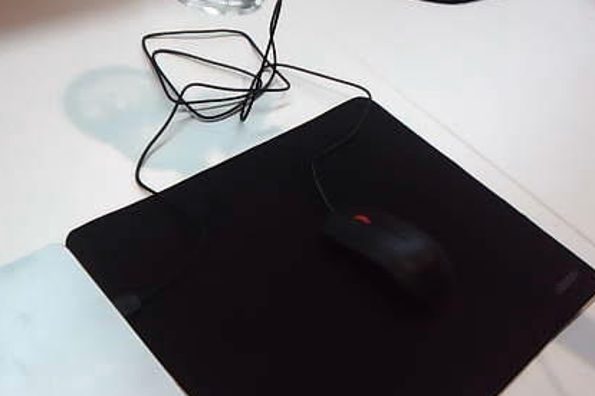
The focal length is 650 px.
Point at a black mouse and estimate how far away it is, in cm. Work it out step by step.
Pixel: (377, 237)
Edges: (345, 213), (448, 286)
Size in pixels = √((448 - 345)² + (286 - 213)²) = 126 px
True size ≈ 9.8 cm
Distance = focal length · true size / size in pixels = 650 · 9.8 / 126 = 50.6 cm
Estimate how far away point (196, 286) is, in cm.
48.1
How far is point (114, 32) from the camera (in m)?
0.677
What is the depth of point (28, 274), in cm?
44.4
